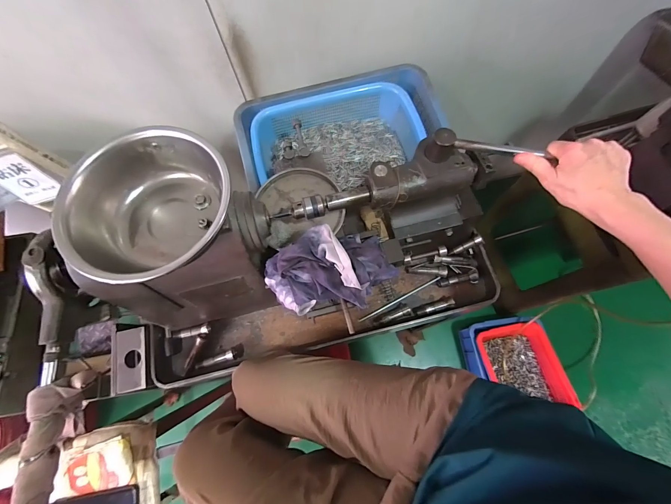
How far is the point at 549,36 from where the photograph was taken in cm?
78.5

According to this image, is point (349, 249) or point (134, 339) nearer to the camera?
point (349, 249)

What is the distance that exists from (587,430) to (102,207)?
1.986ft

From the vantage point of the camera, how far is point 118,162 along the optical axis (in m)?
0.343

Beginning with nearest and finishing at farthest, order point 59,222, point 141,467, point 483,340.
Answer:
point 59,222, point 141,467, point 483,340

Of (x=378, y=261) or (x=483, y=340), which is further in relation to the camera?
(x=483, y=340)

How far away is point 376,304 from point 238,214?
34.9 cm

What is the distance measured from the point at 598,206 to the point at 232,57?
709 mm

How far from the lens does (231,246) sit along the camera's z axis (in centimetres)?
39.4

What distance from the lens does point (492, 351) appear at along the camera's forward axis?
110.0 centimetres

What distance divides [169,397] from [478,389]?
3.953 feet

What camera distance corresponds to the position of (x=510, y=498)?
0.267 m

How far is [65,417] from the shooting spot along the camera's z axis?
0.375 metres

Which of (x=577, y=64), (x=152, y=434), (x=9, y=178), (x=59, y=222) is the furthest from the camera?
(x=577, y=64)

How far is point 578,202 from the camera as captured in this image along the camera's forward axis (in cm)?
33.8

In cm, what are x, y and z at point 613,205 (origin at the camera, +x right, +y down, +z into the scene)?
(29.8, -5.0, 31.8)

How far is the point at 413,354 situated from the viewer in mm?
1207

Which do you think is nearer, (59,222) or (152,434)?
(59,222)

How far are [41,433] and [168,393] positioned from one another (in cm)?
95.9

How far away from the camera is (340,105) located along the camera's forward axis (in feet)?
2.197

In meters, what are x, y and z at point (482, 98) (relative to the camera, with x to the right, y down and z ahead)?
(0.456, -0.475, 0.919)

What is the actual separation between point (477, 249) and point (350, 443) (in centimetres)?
44.2

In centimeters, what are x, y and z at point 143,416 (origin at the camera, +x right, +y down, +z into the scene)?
(-64.5, 55.0, 99.3)
